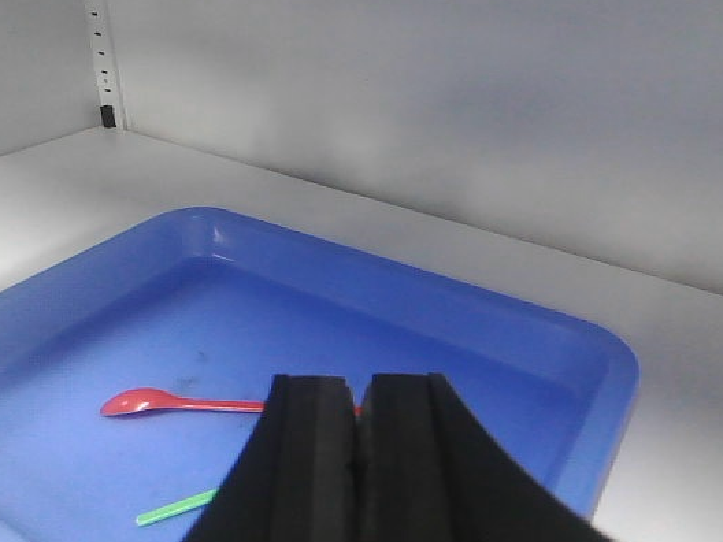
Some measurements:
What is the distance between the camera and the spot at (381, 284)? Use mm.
416 mm
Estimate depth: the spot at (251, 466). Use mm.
93 mm
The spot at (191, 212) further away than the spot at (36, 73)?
no
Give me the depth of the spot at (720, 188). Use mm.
435 mm
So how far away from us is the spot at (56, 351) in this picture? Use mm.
387 mm
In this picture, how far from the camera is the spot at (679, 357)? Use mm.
395 mm
